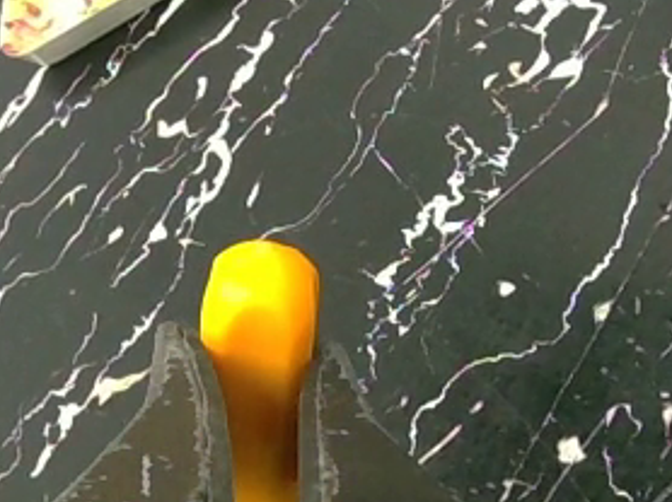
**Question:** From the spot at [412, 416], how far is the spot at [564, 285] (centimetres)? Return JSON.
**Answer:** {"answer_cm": 5.1}

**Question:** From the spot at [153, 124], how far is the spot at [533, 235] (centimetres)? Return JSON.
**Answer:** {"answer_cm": 17.3}

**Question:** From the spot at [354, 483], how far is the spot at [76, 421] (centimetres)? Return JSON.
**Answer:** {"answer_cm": 23.3}

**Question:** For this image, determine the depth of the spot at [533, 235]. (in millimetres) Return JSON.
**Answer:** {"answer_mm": 257}

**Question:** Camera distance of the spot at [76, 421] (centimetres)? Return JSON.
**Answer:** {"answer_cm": 30.2}

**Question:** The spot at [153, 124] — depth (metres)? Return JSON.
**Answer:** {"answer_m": 0.368}

